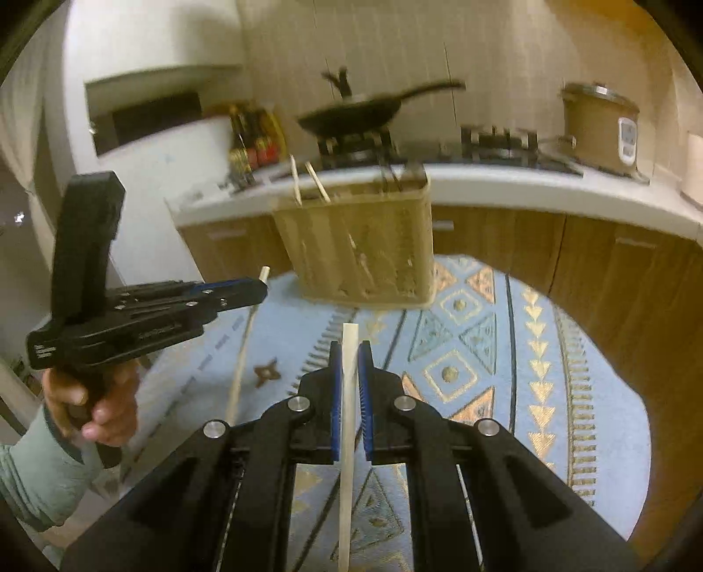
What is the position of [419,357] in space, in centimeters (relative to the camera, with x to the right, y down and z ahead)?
(7.1, 7.2, 26.4)

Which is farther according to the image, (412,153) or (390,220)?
(412,153)

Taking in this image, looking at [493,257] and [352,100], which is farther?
[352,100]

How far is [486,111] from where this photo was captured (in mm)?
718

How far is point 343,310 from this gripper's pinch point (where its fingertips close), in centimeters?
22.0

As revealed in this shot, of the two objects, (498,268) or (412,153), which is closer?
(498,268)

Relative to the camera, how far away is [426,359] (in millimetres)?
260

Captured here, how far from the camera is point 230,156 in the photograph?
33.92 inches

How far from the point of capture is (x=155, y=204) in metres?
0.610

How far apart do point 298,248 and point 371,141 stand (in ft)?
1.742

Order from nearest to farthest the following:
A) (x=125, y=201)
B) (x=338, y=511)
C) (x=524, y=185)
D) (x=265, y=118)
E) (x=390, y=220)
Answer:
1. (x=338, y=511)
2. (x=390, y=220)
3. (x=524, y=185)
4. (x=125, y=201)
5. (x=265, y=118)

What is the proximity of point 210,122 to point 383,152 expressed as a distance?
0.634 metres

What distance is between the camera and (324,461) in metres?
0.065

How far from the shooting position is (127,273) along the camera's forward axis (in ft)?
1.786

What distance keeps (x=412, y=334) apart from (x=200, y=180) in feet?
2.764

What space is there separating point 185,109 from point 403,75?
0.990m

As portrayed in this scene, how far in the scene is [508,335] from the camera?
0.253m

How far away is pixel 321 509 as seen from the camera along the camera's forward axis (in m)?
0.158

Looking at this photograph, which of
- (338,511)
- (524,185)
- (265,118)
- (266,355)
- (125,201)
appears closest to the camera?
(338,511)

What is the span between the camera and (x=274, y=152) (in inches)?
36.40

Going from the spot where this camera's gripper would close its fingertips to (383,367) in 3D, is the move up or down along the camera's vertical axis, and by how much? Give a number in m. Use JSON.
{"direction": "down", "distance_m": 0.046}

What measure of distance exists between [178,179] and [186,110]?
610 millimetres

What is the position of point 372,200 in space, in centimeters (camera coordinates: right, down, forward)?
(2.2, -8.2, 25.0)

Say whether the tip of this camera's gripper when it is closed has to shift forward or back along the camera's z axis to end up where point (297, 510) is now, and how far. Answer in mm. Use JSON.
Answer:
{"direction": "forward", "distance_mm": 29}

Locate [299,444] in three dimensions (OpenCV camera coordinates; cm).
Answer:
(-1.4, 4.4, 6.5)

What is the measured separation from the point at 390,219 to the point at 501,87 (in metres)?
0.882

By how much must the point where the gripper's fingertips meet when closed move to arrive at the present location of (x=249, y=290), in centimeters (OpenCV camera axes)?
(-7.4, -3.4, 5.9)
